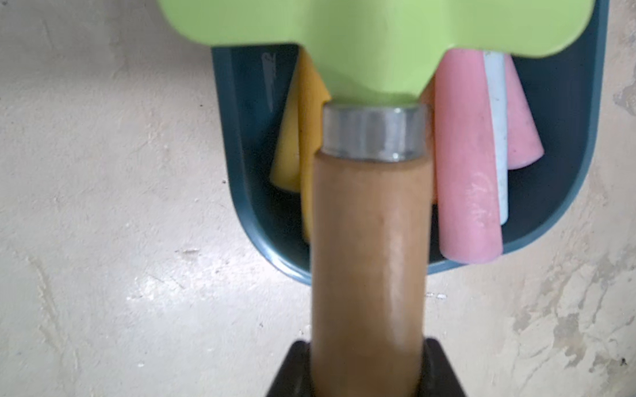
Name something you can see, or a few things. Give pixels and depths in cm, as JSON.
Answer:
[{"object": "dark teal tub", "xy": [567, 139], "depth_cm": 16.8}]

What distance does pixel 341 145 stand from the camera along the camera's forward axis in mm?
70

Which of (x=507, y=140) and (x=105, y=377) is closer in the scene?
(x=507, y=140)

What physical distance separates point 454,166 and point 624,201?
0.214 m

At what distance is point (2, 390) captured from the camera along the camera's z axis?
212 mm

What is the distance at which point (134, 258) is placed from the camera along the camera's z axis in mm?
205

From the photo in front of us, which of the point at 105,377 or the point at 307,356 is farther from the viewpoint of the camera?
the point at 105,377

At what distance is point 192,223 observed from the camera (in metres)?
0.205

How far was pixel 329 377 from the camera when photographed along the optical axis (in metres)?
0.076

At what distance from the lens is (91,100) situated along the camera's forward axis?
0.177m

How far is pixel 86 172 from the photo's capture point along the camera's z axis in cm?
18.7

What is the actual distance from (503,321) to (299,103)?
8.47 inches

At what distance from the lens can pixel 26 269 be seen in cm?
19.6

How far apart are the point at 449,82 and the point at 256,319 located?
0.519ft

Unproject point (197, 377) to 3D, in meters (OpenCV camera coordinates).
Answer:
(-0.063, 0.087, 0.232)

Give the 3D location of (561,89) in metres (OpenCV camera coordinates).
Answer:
(0.116, -0.048, 0.167)

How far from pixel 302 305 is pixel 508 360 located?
0.165m

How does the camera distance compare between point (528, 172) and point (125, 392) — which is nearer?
point (528, 172)
